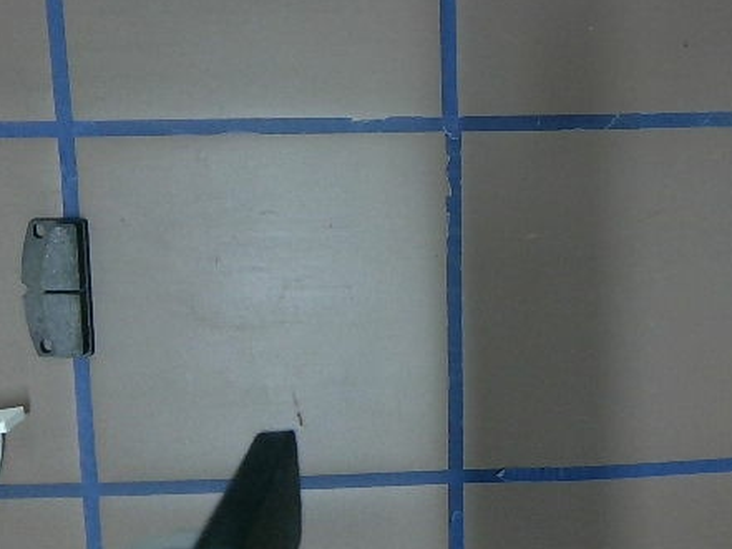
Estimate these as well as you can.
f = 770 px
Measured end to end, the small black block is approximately 8.9 centimetres.
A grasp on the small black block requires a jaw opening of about 4.2 centimetres.
